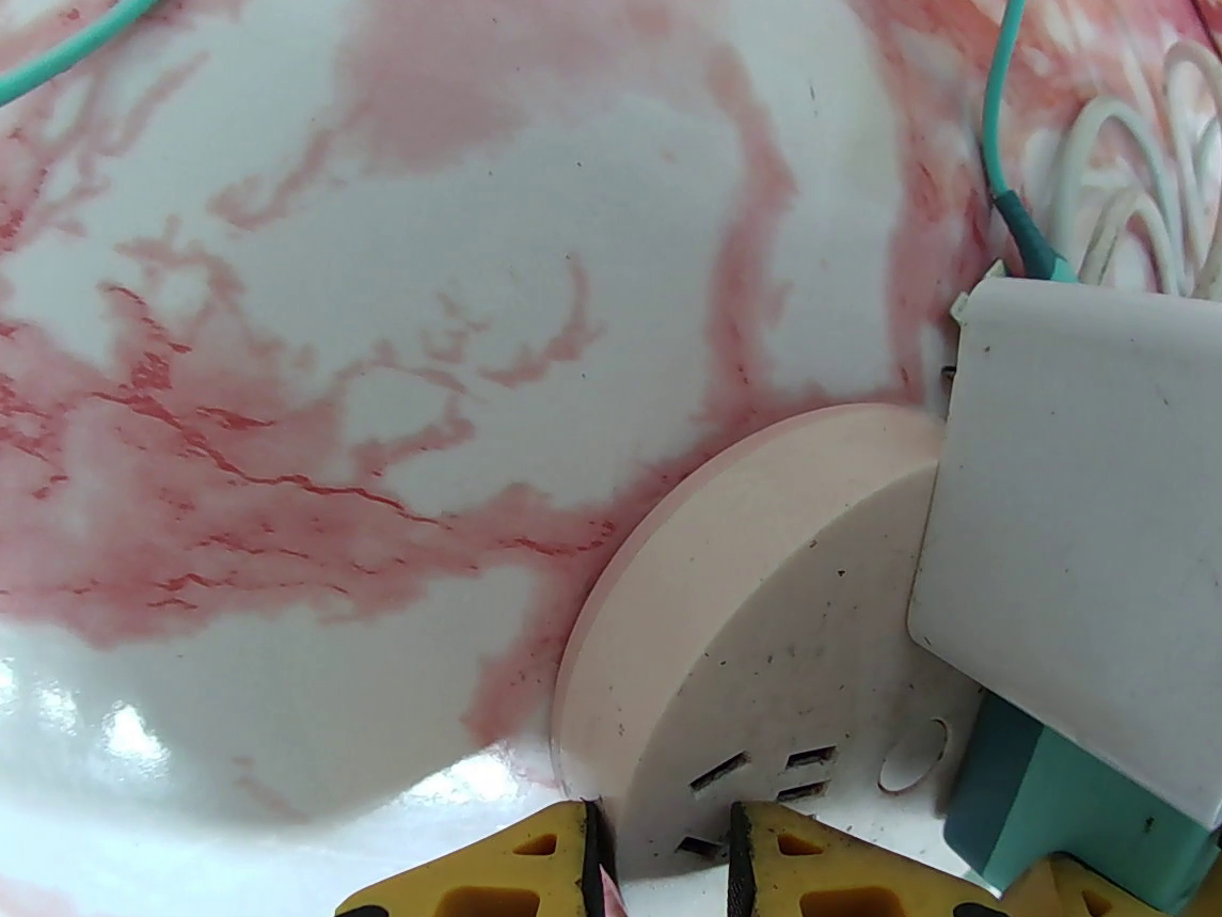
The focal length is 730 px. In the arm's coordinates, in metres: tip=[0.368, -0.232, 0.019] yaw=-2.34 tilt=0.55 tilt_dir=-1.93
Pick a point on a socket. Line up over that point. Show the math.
Socket: pixel (747, 612)
Going straight down, the gripper lands at: (625, 809)
Error right in the image ≈ 0.009 m
Error up in the image ≈ 0.034 m
Image right, in the arm's axes = (cos(yaw), sin(yaw)) = (cos(-2.34), sin(-2.34)) = (-0.696, -0.718)
Image up, in the arm's axes = (-sin(yaw), cos(yaw)) = (0.718, -0.696)
Move = error right · image right + error up · image up = 0.009 · (-0.696, -0.718) + 0.034 · (0.718, -0.696) = (0.018, -0.030) m
Target = tip + move = (0.368, -0.232) + (0.018, -0.030) = (0.386, -0.262) m
Distance to move = √(0.018² + (-0.030)²) = 0.035 m
Already lined up (within 0.02 m)? 0.035 ≥ 0.02, so no
